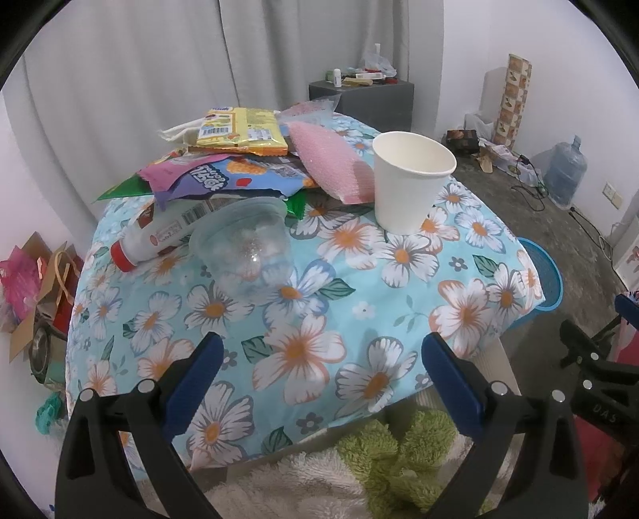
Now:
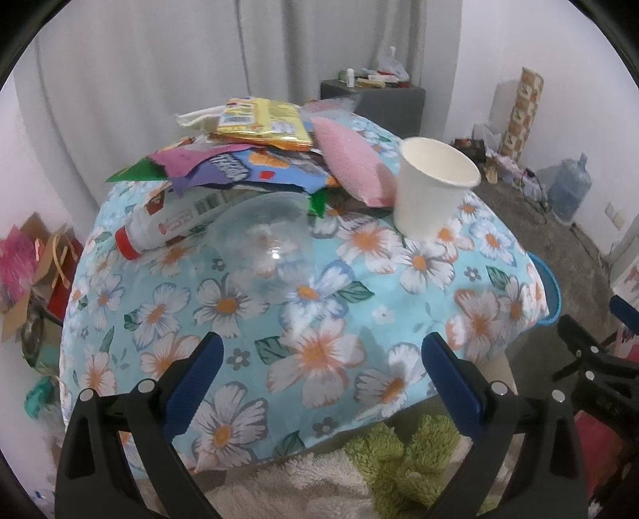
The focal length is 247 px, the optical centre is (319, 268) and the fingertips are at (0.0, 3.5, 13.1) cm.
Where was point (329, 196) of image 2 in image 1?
[309, 197]
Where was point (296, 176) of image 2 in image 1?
[273, 180]
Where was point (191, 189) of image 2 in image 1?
[172, 202]
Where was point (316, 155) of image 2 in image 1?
[296, 158]
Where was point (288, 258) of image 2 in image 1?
[270, 260]
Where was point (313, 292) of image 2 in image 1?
[295, 291]
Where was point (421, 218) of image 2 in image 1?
[402, 211]
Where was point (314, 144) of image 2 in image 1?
[290, 148]
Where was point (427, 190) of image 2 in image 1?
[402, 183]
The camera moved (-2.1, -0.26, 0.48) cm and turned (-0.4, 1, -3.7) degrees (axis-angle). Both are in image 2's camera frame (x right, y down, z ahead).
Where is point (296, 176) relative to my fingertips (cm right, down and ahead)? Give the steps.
Match in image 1: (273, 180)
Lens distortion: small
Corrected for the turn = (273, 180) rotated by (0.4, -1, 3.7) degrees = (274, 175)
Disparity in x = 274 - 296 = -22 px
Pixels from centre = 274 - 319 = -45 px
Depth = (focal length * move right - pixels from centre * move ahead) / disparity = (247 * (-2.1) - (-45) * 0.48) / (-22) = (-518.7 - (-21.6)) / (-22) = -497.1 / (-22) = 22.6 cm
Right of the camera ~ -2.2 cm
Down from the camera ~ -8.9 cm
From the fingertips = (right, down, depth) - fingertips = (-2.2, -8.9, 22.6) - (0.0, 3.5, 13.1) = (-2.2, -12.4, 9.5) cm
Would the fingertips close on that exact spot? no
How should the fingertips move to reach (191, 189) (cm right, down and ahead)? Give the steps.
Match in image 1: (172, 202)
Lens distortion: too large to triangulate
Estimated depth ~ 22.9 cm
Right of the camera ~ -13.7 cm
Down from the camera ~ -8.4 cm
From the fingertips = (right, down, depth) - fingertips = (-13.7, -8.4, 22.9) - (0.0, 3.5, 13.1) = (-13.7, -11.9, 9.8) cm
Would the fingertips close on that exact spot? no
